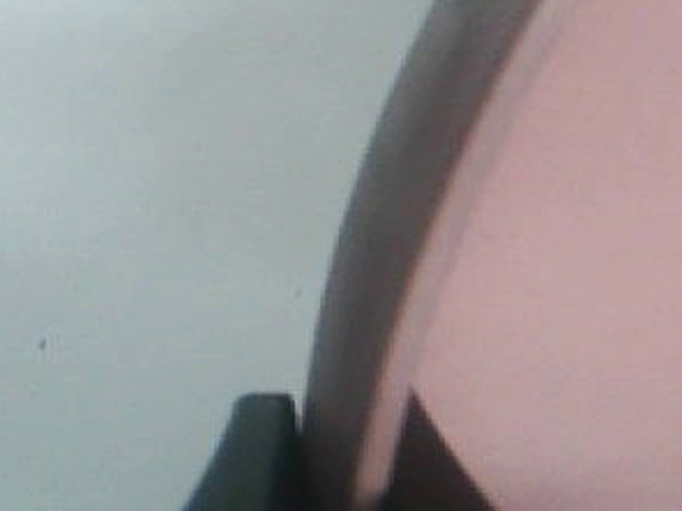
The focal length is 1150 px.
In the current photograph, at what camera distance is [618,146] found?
0.11 m

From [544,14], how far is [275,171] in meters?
0.17

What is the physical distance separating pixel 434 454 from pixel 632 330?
0.101 feet

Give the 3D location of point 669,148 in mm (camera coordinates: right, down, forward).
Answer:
(32, -11, 114)

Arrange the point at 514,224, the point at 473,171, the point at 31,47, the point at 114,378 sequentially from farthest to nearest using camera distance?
the point at 114,378 > the point at 31,47 > the point at 514,224 > the point at 473,171

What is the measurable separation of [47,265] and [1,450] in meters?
0.04

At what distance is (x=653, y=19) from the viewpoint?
4.14 inches

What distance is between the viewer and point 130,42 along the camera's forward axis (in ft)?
0.70

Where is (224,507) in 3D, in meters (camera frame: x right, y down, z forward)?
(-0.009, 0.020, 0.092)

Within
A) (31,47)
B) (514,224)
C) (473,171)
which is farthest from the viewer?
(31,47)

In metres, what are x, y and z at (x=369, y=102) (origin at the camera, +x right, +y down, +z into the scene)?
(0.006, -0.034, 0.250)

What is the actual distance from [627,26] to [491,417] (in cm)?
4.1

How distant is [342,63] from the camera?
0.792 ft

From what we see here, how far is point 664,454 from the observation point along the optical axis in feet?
0.43

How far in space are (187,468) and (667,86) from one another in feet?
0.59

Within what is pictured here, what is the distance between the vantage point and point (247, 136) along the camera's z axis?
9.31 inches

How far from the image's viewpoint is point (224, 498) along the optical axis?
0.09 meters

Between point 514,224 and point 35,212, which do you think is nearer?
point 514,224

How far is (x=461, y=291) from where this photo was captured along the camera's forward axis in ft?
0.36

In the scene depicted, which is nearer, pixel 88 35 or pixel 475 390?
pixel 475 390

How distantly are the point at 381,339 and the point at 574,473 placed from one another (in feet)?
0.15

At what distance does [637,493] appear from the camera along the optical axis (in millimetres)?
130
